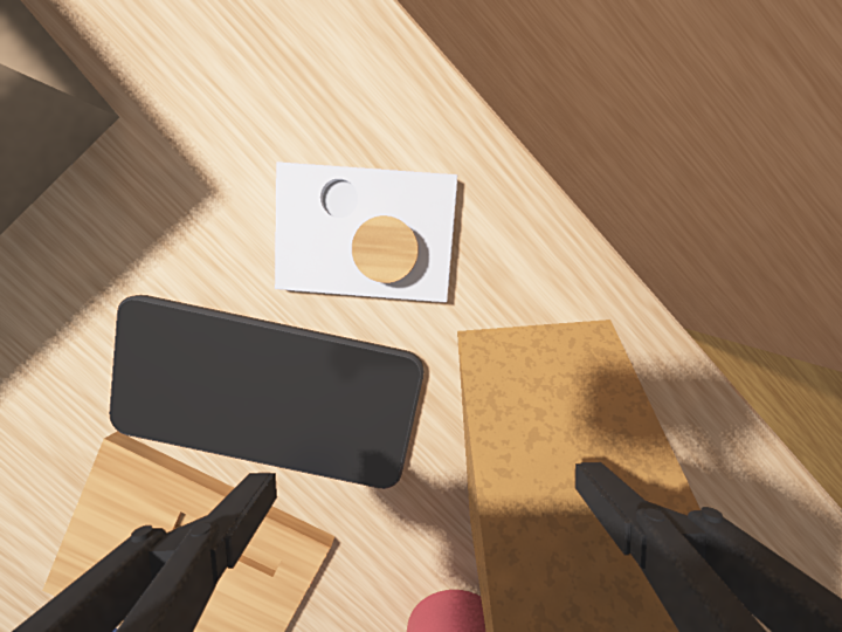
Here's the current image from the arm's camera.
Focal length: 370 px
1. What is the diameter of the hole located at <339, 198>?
approximately 0.7 inches
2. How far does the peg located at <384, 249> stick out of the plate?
approximately 0.5 inches
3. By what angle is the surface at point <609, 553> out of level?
approximately 49°
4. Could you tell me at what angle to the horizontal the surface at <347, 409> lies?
approximately 0°
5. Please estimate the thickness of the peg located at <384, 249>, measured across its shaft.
approximately 1.2 inches
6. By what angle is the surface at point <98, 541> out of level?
approximately 0°
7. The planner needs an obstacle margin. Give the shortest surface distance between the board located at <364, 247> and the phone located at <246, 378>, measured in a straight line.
approximately 0.7 inches
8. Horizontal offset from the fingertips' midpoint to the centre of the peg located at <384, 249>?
approximately 3.3 inches
